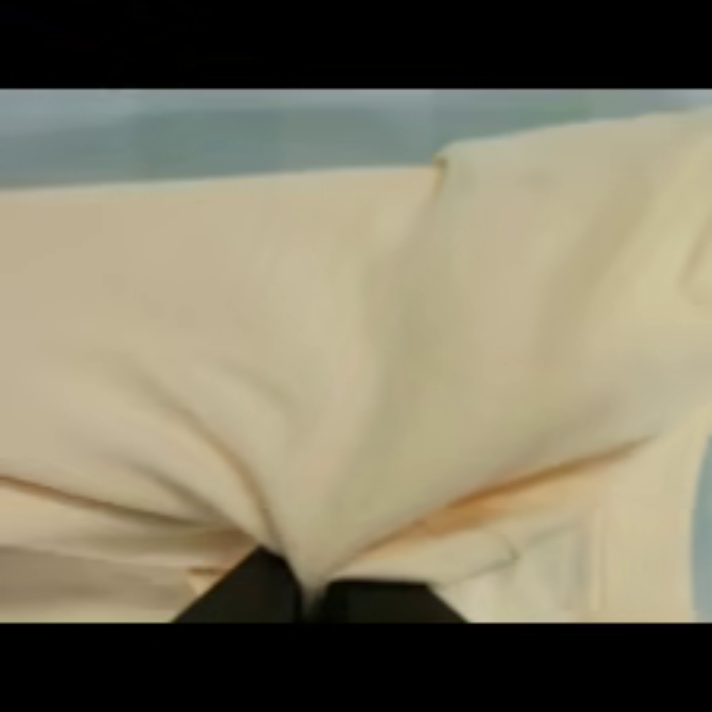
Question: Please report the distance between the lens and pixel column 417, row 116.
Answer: 193 mm

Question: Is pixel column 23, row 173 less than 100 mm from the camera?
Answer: no

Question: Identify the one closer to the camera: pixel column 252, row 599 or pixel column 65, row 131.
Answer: pixel column 252, row 599

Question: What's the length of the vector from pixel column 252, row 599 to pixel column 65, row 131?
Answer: 138 mm

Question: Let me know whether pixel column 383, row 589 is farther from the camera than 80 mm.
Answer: yes

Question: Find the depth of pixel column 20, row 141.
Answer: 200 mm

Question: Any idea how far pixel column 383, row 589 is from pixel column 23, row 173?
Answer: 148 mm

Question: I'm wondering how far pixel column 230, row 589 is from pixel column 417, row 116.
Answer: 130 mm

